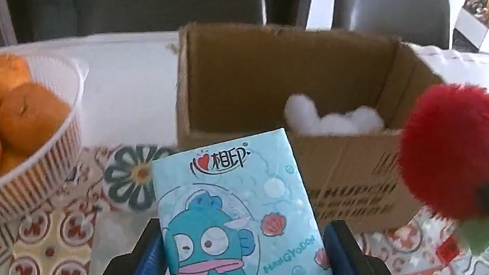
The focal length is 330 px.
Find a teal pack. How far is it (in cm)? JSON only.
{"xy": [249, 266], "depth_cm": 9.7}
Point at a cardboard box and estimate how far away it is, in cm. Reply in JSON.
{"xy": [239, 74], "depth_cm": 32.7}
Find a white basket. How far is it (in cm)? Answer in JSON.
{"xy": [13, 195], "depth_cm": 26.5}
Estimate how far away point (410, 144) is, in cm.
15.1
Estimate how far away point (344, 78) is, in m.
0.347
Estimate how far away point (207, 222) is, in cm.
10.3
